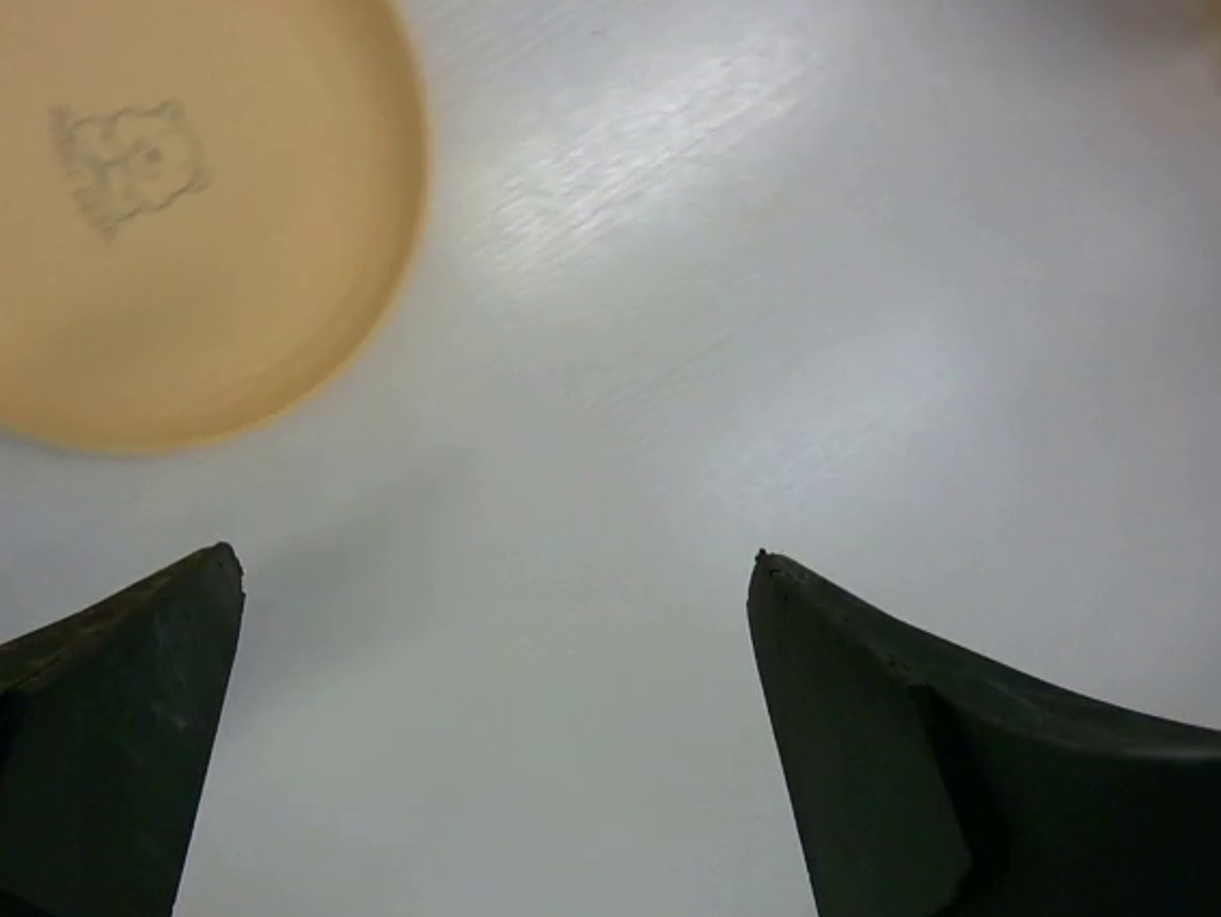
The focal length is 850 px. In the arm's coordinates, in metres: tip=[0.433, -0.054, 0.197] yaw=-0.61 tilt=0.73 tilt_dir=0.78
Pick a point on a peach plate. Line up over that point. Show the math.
Peach plate: pixel (102, 188)
Where the gripper would land: (445, 444)
Offset right in the picture ≈ -0.114 m
Offset up in the picture ≈ 0.093 m
Picture right, in the arm's axes = (cos(yaw), sin(yaw)) = (cos(-0.61), sin(-0.61)) = (0.820, -0.573)
Picture up, in the arm's axes = (-sin(yaw), cos(yaw)) = (0.573, 0.820)
Move = offset right · picture right + offset up · picture up = -0.114 · (0.820, -0.573) + 0.093 · (0.573, 0.820) = (-0.040, 0.142) m
Target = tip + move = (0.433, -0.054) + (-0.040, 0.142) = (0.393, 0.088) m
Distance to move = √((-0.040)² + 0.142²) = 0.148 m
Already lined up (within 0.02 m)? 0.148 ≥ 0.02, so no
